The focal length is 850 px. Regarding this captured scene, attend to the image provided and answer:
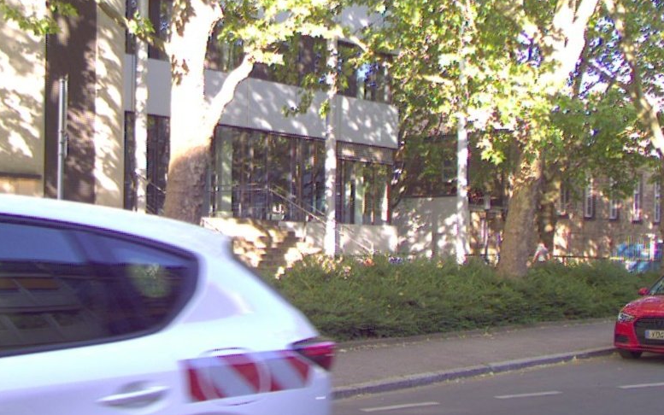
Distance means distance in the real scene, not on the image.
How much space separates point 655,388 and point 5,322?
858 centimetres

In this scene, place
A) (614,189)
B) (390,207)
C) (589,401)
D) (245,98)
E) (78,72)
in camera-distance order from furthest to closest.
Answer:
(614,189) > (390,207) > (245,98) > (78,72) > (589,401)

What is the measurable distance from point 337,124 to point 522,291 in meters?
11.2

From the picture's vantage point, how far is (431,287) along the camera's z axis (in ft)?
50.4

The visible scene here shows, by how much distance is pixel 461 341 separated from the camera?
14078mm

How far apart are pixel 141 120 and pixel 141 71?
122 centimetres

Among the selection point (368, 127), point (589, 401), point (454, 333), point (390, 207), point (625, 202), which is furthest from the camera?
point (625, 202)

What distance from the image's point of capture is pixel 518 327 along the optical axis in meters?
16.5

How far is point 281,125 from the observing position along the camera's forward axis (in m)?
30.6

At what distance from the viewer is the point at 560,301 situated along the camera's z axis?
1801 cm

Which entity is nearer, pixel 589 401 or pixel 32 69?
pixel 589 401

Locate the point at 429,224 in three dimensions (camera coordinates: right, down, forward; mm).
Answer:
(4853, 885, 45634)

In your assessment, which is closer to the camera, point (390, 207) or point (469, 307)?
point (469, 307)

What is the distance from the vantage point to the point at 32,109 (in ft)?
57.6

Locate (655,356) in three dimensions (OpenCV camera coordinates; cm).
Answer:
(483, 222, 1401)

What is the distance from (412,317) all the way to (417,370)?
3.13 meters

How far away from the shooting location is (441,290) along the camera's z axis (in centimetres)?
1578

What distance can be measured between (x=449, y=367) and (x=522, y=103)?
6114 mm

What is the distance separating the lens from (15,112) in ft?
56.6

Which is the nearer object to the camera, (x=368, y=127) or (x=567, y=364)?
(x=567, y=364)

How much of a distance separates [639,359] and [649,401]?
4.40 meters

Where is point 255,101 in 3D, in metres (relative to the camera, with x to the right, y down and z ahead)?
(-2.68, -3.56, 29.68)

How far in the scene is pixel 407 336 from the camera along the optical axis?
1398 cm
